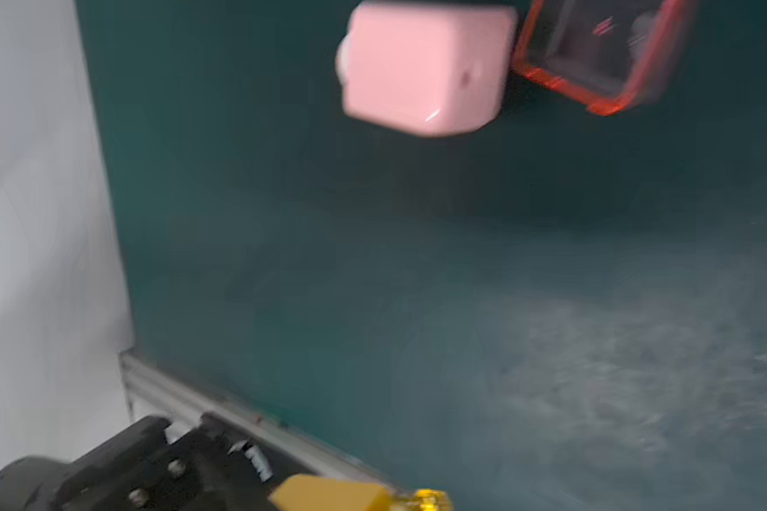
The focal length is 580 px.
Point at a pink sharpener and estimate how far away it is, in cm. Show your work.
Pixel: (422, 56)
Edges: (336, 64), (506, 73)
Size in the image = sqrt((506 - 336)^2 + (73 - 64)^2) = 170 px
Real size ≈ 8.7 cm
Distance = focal length * real size / size in the image = 580 * 8.7 / 170 = 29.7 cm
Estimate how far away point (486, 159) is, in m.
0.350
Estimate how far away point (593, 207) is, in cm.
31.2
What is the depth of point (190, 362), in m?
0.684
